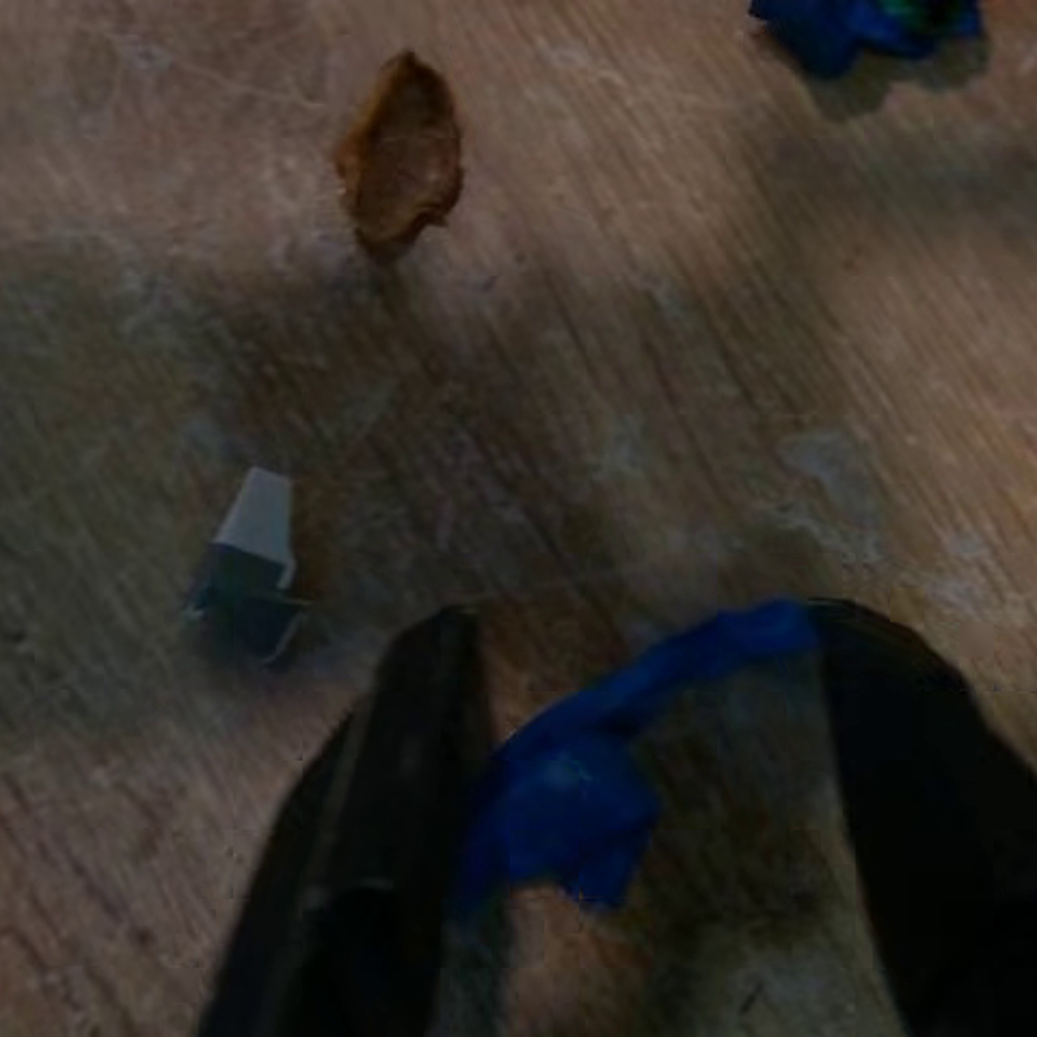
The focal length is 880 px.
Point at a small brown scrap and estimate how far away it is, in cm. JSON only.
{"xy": [398, 163], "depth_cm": 11.8}
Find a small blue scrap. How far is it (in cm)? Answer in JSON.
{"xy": [822, 33], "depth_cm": 12.3}
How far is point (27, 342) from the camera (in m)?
0.118
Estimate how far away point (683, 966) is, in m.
0.101
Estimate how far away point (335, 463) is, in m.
0.114
